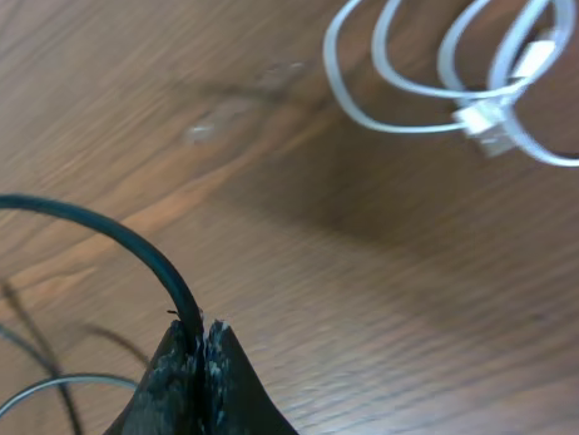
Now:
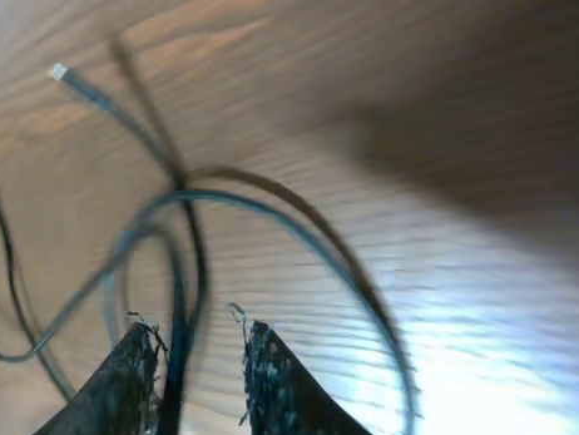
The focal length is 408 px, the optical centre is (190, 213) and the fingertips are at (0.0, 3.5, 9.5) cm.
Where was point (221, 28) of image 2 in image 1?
[71, 272]
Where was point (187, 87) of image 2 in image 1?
[55, 310]
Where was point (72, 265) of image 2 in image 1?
out of view
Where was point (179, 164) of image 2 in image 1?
[57, 365]
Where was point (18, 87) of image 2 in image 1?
out of view
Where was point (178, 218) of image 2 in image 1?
[56, 402]
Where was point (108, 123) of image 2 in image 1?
[2, 343]
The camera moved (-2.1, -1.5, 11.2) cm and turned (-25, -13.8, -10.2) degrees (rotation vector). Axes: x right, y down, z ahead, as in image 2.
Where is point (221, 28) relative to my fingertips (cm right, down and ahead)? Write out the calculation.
In image 1: (71, 272)
Lens distortion: small
Corrected for the turn = (71, 272) rotated by (25, 13.8, 10.2) degrees = (178, 78)
Disparity in y = 78 - 28 = 50 px
Pixels from centre = 78 - 213 = -135 px
Depth = (focal length * move down - pixels from centre * move ahead) / disparity = (408 * (-1.5) - (-135) * 11.2) / 50 = (-612 - (-1512)) / 50 = 900 / 50 = 18.0 cm
Right of the camera = (x - centre x) * depth / focal length = (221 - 190) * 18.0 / 408 = 1.4 cm
Down from the camera = (y - centre y) * depth / focal length = (28 - 213) * 18.0 / 408 = -8.2 cm
From the fingertips = (right, down, depth) - fingertips = (1.4, -8.2, 18.0) - (0.0, 3.5, 9.5) = (1.4, -11.7, 8.5) cm
Would closing now pinch that exact spot? no
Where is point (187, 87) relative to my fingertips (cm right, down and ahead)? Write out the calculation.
In image 1: (55, 310)
Lens distortion: small
Corrected for the turn = (55, 310) rotated by (25, 13.8, 10.2) degrees = (160, 113)
Disparity in x = 160 - 187 = -27 px
Pixels from centre = 160 - 190 = -30 px
Depth = (focal length * move right - pixels from centre * move ahead) / disparity = (408 * (-2.1) - (-30) * 11.2) / (-27) = (-856.8 - (-336)) / (-27) = -520.8 / (-27) = 19.3 cm
Right of the camera = (x - centre x) * depth / focal length = (187 - 190) * 19.3 / 408 = -0.1 cm
Down from the camera = (y - centre y) * depth / focal length = (87 - 213) * 19.3 / 408 = -6.0 cm
From the fingertips = (right, down, depth) - fingertips = (-0.1, -6.0, 19.3) - (0.0, 3.5, 9.5) = (-0.1, -9.5, 9.8) cm
Would closing now pinch that exact spot? no
